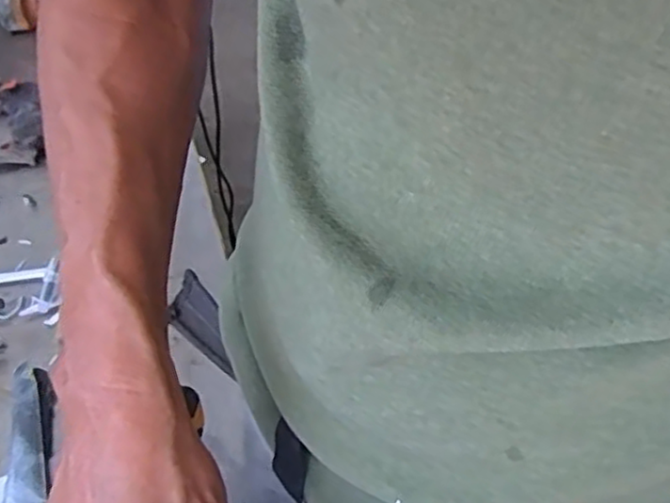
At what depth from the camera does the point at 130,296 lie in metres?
0.281

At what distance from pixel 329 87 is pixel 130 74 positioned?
11.0cm

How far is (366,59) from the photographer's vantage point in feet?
0.715

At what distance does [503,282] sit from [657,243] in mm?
44

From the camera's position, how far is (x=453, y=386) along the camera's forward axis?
0.235 meters

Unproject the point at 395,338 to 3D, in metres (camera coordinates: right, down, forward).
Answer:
(0.020, 0.028, 0.223)

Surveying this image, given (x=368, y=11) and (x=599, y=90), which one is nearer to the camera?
(x=599, y=90)

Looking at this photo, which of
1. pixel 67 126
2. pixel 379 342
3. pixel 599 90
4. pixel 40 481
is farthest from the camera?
pixel 40 481

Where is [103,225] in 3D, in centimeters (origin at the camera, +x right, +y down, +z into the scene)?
(-9.5, -1.0, 28.8)

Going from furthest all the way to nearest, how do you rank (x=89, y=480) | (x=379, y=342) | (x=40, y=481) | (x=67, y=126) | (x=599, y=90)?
(x=40, y=481) → (x=67, y=126) → (x=89, y=480) → (x=379, y=342) → (x=599, y=90)

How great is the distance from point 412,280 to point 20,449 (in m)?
0.305

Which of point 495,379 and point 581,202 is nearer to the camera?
point 581,202

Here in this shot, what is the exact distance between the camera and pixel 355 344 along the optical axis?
0.782 ft

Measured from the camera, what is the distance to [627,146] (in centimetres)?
17.5

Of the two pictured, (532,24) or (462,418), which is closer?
(532,24)

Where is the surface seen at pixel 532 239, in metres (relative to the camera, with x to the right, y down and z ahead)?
(0.058, -0.003, 0.210)

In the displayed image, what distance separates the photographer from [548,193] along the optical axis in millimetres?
196

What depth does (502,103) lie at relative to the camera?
18.7 cm

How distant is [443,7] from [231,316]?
0.241m

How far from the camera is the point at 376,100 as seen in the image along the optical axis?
0.753 feet

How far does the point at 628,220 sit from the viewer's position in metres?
0.193

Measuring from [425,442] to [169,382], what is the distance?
105 mm

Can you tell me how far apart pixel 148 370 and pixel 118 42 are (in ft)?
0.477
